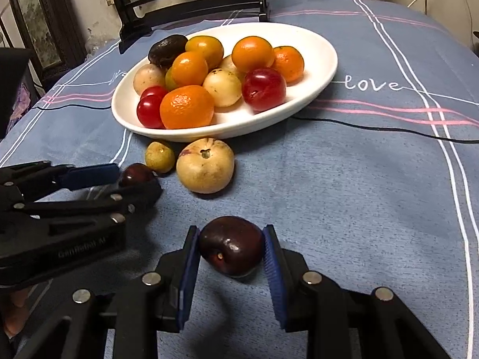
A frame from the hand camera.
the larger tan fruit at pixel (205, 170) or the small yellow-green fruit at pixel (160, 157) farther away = small yellow-green fruit
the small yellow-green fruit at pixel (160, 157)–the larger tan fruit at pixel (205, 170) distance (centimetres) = 5
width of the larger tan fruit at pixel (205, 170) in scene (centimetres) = 4
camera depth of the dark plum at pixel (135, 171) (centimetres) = 17
